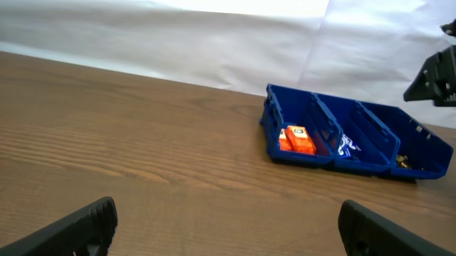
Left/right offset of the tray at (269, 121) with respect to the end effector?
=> Roughly 2.5 in right.
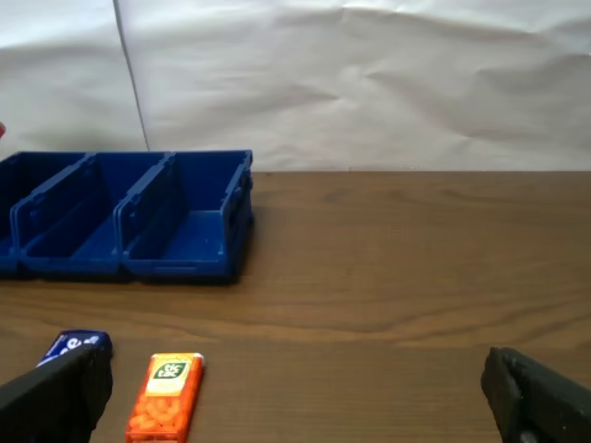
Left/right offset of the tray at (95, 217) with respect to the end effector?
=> Roughly 9.7 in left.
